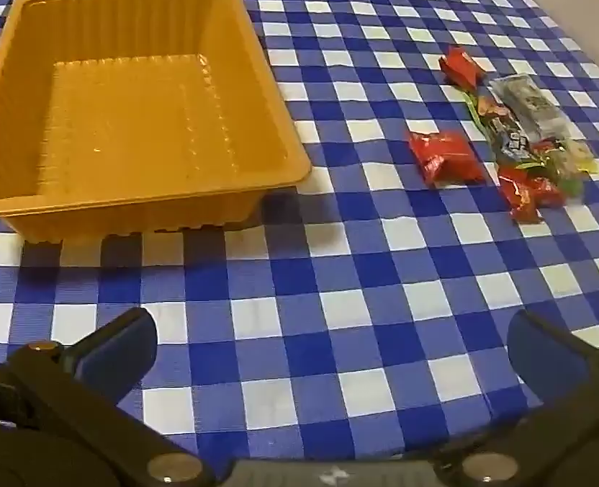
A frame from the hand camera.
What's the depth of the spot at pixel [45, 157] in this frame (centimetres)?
37.7
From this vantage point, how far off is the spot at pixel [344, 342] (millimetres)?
315
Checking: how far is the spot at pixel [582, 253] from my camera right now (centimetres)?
37.8
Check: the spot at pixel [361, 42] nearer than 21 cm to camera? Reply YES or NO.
NO
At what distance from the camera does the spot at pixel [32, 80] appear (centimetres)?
39.9
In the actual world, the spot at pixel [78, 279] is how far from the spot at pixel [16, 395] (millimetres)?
253
